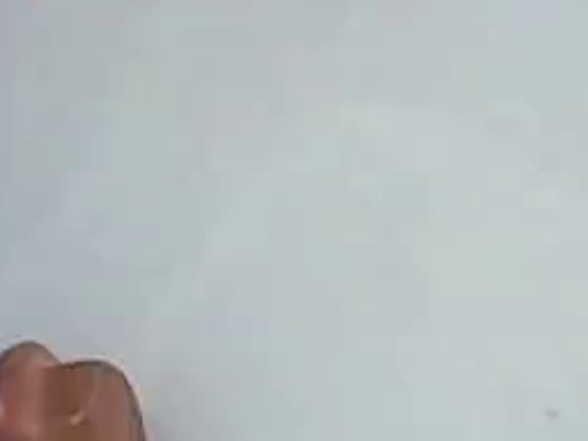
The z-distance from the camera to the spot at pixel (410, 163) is 0.21 m.
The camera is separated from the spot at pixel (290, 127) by 0.21 m.
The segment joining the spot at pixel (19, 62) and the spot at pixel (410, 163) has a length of 0.08 m.
